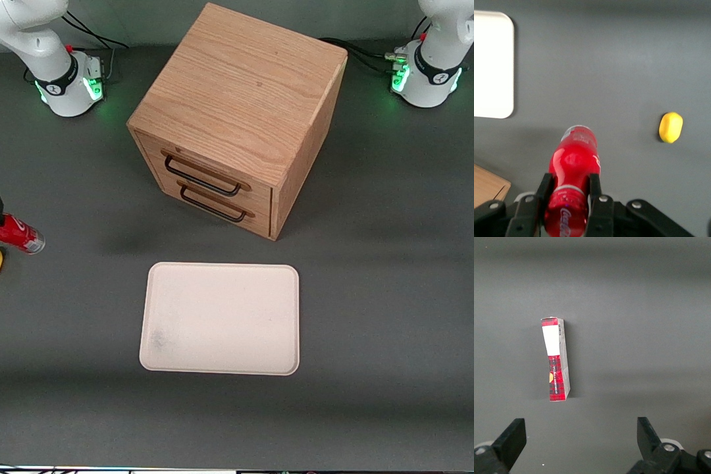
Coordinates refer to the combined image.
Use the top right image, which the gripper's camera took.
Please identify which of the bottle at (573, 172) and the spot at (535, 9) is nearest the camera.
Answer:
the bottle at (573, 172)
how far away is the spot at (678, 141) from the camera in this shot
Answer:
about 0.561 m
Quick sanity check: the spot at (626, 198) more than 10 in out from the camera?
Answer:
yes
